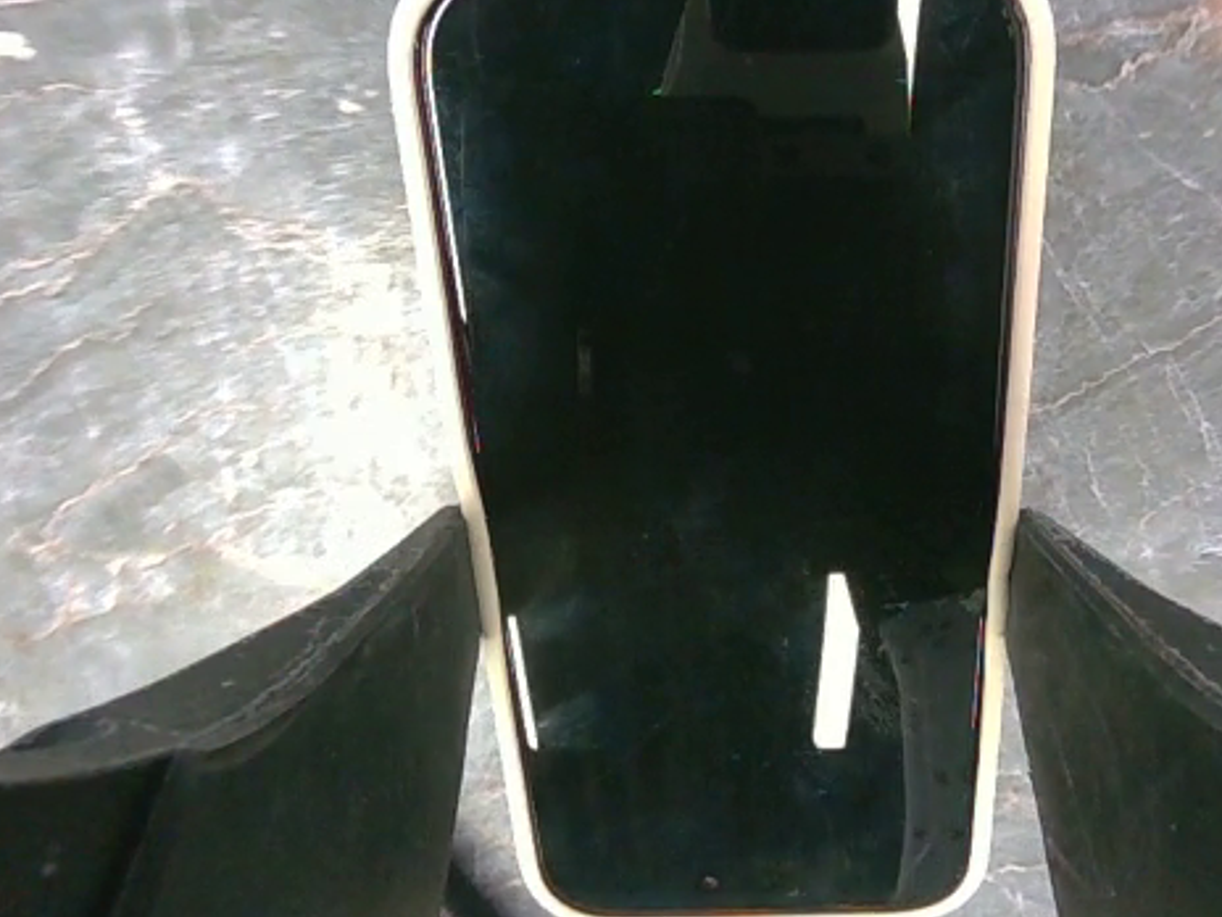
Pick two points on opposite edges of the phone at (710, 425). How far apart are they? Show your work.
Actual size ≈ 7.3 cm
Opposite edges: (450, 429), (1024, 421)
Apparent size = √((1024 - 450)² + (429 - 421)²) = 574 px
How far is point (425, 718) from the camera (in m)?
0.114
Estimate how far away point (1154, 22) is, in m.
0.193
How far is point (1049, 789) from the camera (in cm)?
12.3
